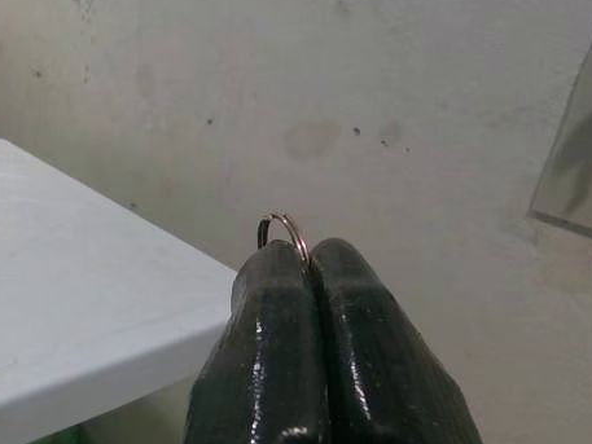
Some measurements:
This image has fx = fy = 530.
Q1. What's the length of the vector from point (583, 82) to point (285, 45), in mm? Leave out the unit.
A1. 301

Q2. the depth at point (381, 12), in mm? Leave out the unit.
A2. 495

Q3. How far off is point (564, 137) from whoever took this picture, in mm? Leave out the unit.
A3. 404

Q4. From where this photo was taken, how far away is point (583, 82), in mm? Leave out the unit.
A4. 391

Q5. Distance from point (564, 137) to point (487, 233), in mm? Leave out the unit.
A5. 95

Q6. Depth of point (285, 45) from the viewer, in mm? Leave out the unit.
A6. 580

